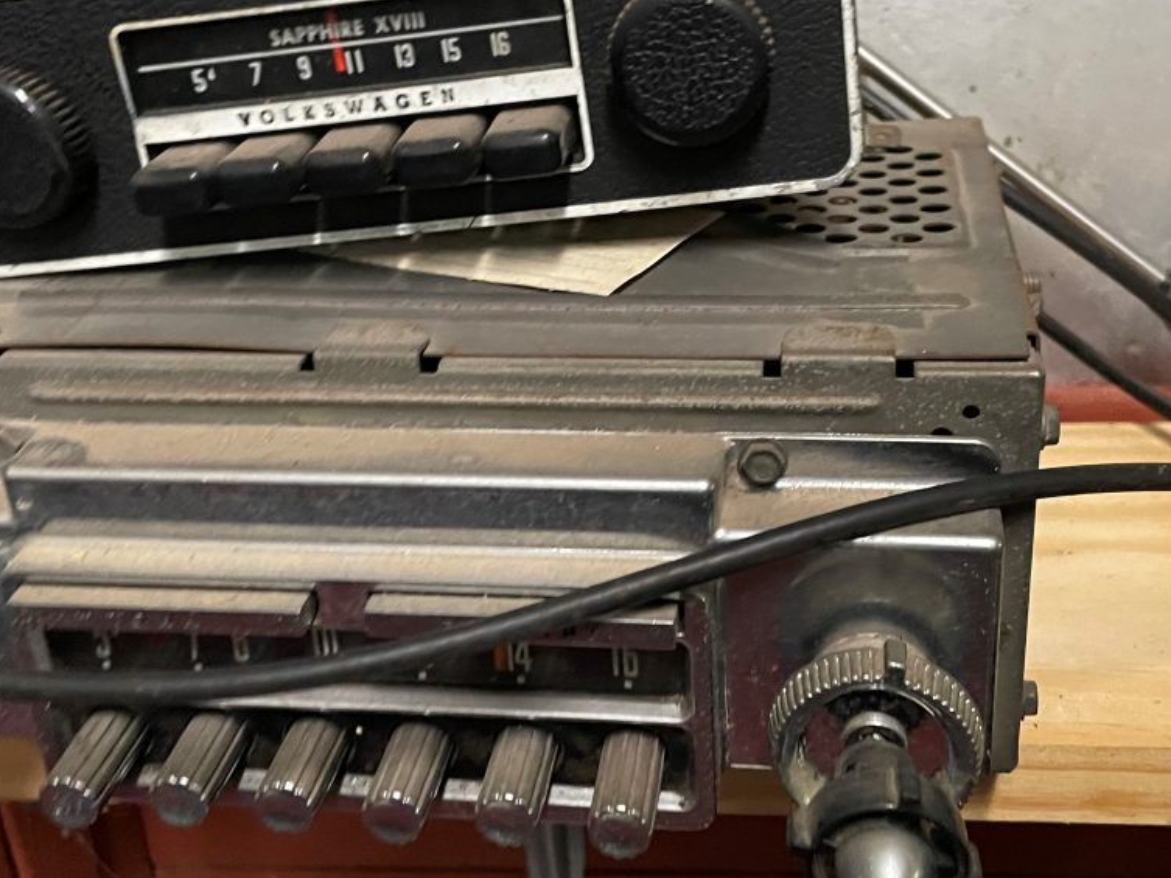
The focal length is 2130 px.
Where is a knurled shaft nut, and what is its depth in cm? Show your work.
Pixel: (884, 678)
Edge pixels: (787, 679), (978, 710)
Size in the image = sqrt((978 - 787)^2 + (710 - 679)^2) = 193 px
Real size: about 3.1 cm
Distance from the camera = focal length * real size / size in the image = 2130 * 3.1 / 193 = 34.2 cm
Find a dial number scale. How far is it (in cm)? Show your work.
Pixel: (344, 61)
Edge pixels: (125, 86), (571, 31)
Size in the image = sqrt((571 - 125)^2 + (86 - 31)^2) = 449 px
Real size: about 8.1 cm
Distance from the camera = focal length * real size / size in the image = 2130 * 8.1 / 449 = 38.4 cm
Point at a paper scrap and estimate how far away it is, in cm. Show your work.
Pixel: (543, 250)
Edge pixels: (324, 250), (719, 216)
Size in the image = sqrt((719 - 324)^2 + (250 - 216)^2) = 396 px
Real size: about 7.4 cm
Distance from the camera = focal length * real size / size in the image = 2130 * 7.4 / 396 = 39.8 cm
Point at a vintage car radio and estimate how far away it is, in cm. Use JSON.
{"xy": [448, 524], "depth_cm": 35.6}
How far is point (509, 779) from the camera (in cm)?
34.9
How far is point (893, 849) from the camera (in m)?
0.32
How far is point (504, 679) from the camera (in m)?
0.36
